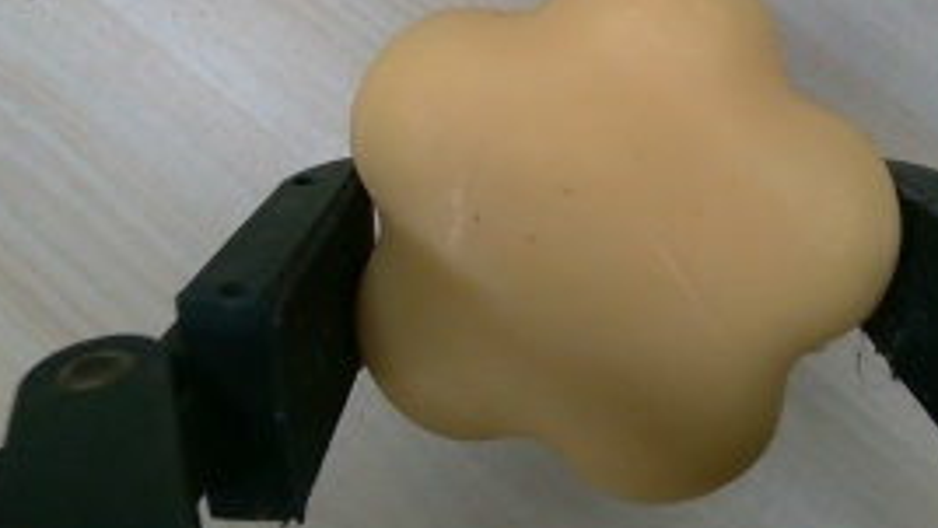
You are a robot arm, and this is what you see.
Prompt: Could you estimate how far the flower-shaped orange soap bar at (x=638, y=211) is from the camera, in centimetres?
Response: 7.1 cm

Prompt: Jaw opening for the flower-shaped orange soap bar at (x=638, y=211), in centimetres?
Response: 5.1 cm

